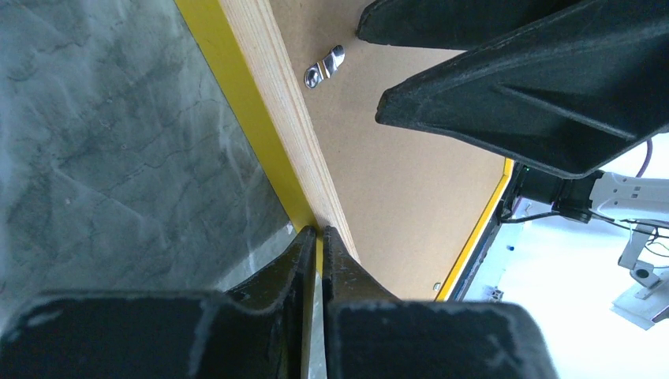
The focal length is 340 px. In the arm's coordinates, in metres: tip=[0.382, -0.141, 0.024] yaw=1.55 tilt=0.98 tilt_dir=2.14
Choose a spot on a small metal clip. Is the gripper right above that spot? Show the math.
Small metal clip: pixel (328, 65)
Where the gripper would land: (295, 221)
Offset right in the picture ≈ 0.017 m
Offset up in the picture ≈ 0.067 m
Picture right, in the arm's axes = (cos(yaw), sin(yaw)) = (cos(1.55), sin(1.55)) = (0.021, 1.000)
Picture up, in the arm's axes = (-sin(yaw), cos(yaw)) = (-1.000, 0.021)
Move = offset right * picture right + offset up * picture up = 0.017 * (0.021, 1.000) + 0.067 * (-1.000, 0.021) = (-0.067, 0.018) m
Goal = tip + move = (0.382, -0.141) + (-0.067, 0.018) = (0.315, -0.123) m
Distance to move = sqrt((-0.067)^2 + 0.018^2) = 0.069 m
Lined up (within 0.02 m)? 0.069 >= 0.02, so no
